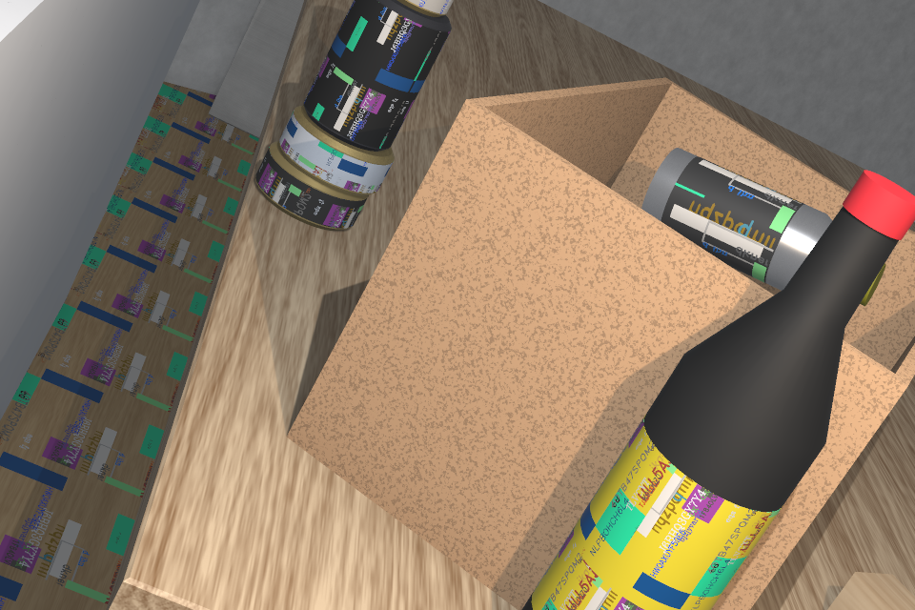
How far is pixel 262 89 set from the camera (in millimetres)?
3903

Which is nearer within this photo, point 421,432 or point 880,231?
point 880,231

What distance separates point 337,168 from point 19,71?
1.486ft

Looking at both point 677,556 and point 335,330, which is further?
point 335,330

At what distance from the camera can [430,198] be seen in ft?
2.582

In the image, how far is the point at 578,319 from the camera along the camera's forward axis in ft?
2.511

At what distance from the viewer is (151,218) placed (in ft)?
10.493

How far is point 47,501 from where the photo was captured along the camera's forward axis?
7.151ft

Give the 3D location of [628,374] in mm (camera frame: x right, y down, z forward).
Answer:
(86, 35, 760)

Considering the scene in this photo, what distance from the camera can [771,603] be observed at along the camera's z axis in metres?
0.963

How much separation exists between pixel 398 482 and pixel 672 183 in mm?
291

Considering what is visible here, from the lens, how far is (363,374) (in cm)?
82.0

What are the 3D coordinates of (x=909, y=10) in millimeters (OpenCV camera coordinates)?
(1606, -1048, 5336)

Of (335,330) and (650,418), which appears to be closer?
(650,418)

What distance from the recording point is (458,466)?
0.806 meters

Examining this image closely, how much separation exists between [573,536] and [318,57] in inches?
36.60

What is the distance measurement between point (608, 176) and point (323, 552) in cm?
44.6
